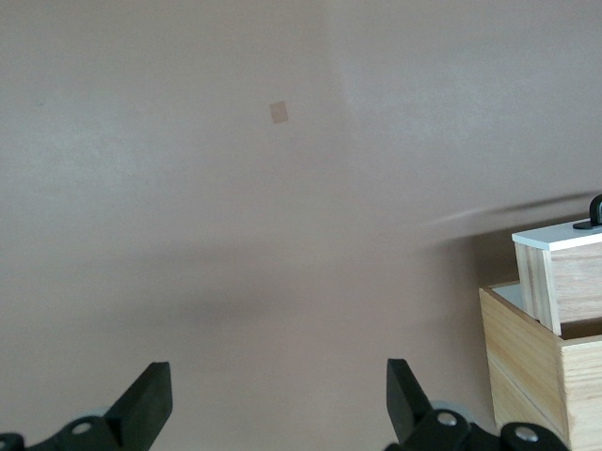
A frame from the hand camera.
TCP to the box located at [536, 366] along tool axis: 0.260 m
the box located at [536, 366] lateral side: right
